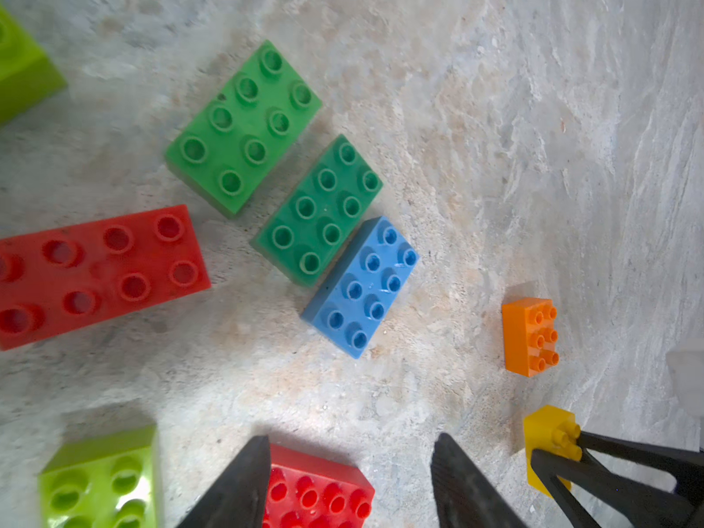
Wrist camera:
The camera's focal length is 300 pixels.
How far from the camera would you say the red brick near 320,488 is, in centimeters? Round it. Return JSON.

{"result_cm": 14}

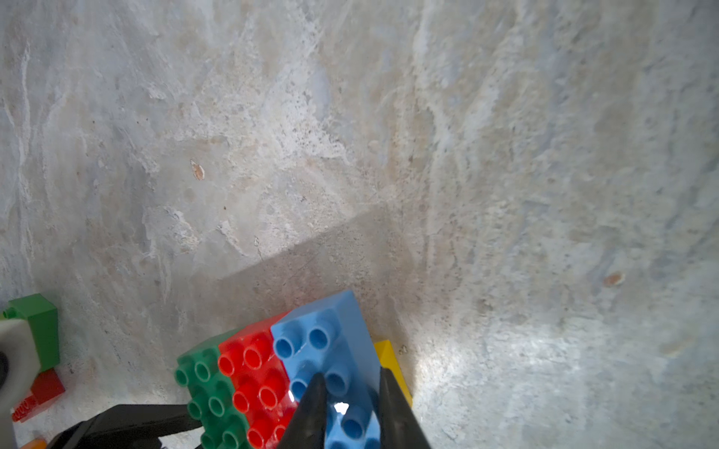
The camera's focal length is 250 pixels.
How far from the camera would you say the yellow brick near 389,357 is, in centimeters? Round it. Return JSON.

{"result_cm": 12}

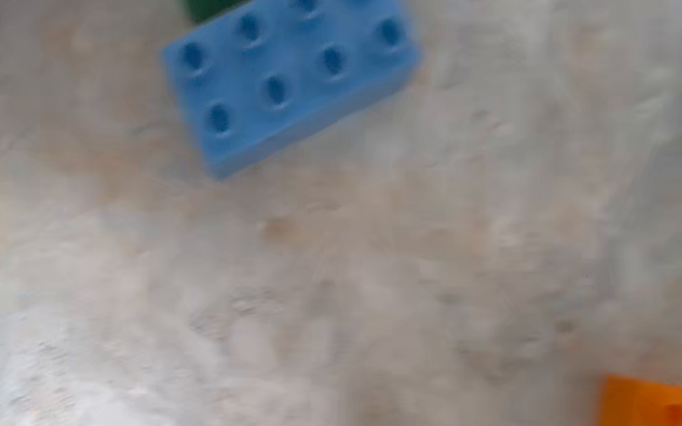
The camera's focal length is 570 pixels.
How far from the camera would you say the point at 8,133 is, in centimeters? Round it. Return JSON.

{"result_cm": 17}

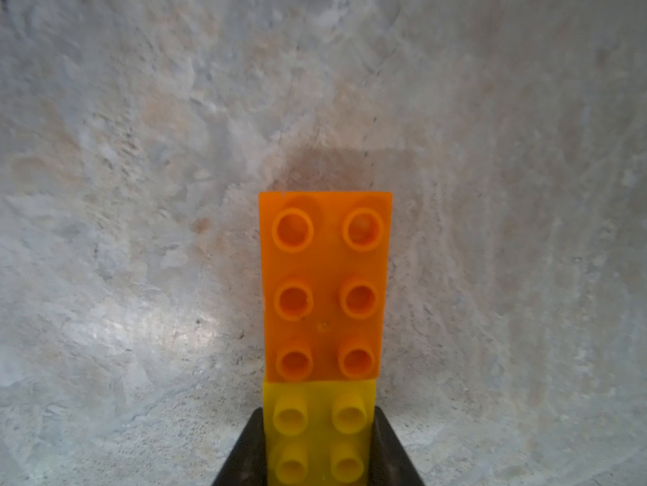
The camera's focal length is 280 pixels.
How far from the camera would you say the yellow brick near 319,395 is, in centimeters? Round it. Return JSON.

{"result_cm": 8}

